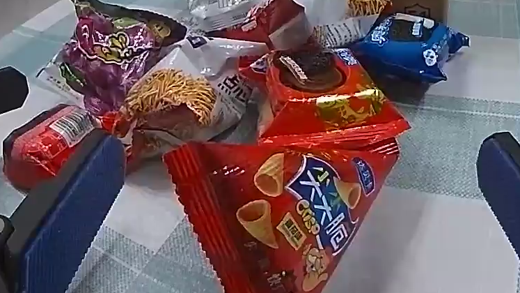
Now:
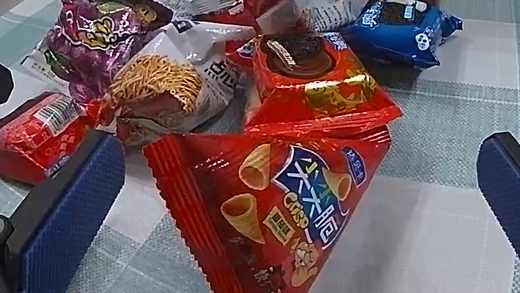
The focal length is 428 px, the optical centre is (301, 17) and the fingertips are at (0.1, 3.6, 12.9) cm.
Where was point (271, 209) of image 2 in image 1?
[284, 215]
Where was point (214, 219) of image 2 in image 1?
[229, 225]
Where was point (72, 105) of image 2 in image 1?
[87, 117]
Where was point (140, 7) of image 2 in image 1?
[155, 23]
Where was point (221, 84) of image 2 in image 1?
[234, 98]
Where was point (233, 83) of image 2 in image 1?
[246, 98]
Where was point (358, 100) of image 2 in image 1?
[367, 113]
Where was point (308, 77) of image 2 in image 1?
[320, 91]
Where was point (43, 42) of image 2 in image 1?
[58, 56]
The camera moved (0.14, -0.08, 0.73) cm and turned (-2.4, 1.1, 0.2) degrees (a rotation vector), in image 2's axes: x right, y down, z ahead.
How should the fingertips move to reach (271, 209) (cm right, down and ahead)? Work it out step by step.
Match in image 1: (284, 215)
Lens distortion: large, but it mostly cancels out here
Without the rotation = (284, 215) rotated by (2.4, -1.1, -0.2) degrees = (277, 194)
Shift in y = 194 - 209 = -15 px
Pixels from centre = 194 - 17 = 177 px
Depth = (focal length · move down - pixels from centre · move ahead) / shift = (428 · (-0.08) - 177 · 0.73) / (-15) = (-34.24 - 129.21) / (-15) = -163.45 / (-15) = 10.9 cm
Right of the camera ≈ -0.8 cm
Down from the camera ≈ 5.3 cm
From the fingertips = (right, down, depth) - fingertips = (-0.8, 5.3, 10.9) - (0.1, 3.6, 12.9) = (-0.9, 1.7, -2.0) cm
Between the fingers? maybe
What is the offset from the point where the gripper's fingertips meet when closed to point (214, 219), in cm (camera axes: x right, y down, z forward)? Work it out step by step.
Match in image 1: (229, 225)
Lens distortion: large, but it mostly cancels out here
Without the rotation = (229, 225) rotated by (2.4, -1.1, -0.2) degrees = (223, 204)
Shift in y = 204 - 219 = -15 px
Pixels from centre = 204 - 17 = 187 px
Depth = (focal length · move down - pixels from centre · move ahead) / shift = (428 · (-0.08) - 187 · 0.73) / (-15) = (-34.24 - 136.51) / (-15) = -170.75 / (-15) = 11.4 cm
Right of the camera ≈ -2.6 cm
Down from the camera ≈ 5.9 cm
From the fingertips = (right, down, depth) - fingertips = (-2.6, 5.9, 11.4) - (0.1, 3.6, 12.9) = (-2.7, 2.3, -1.5) cm
Between the fingers? no
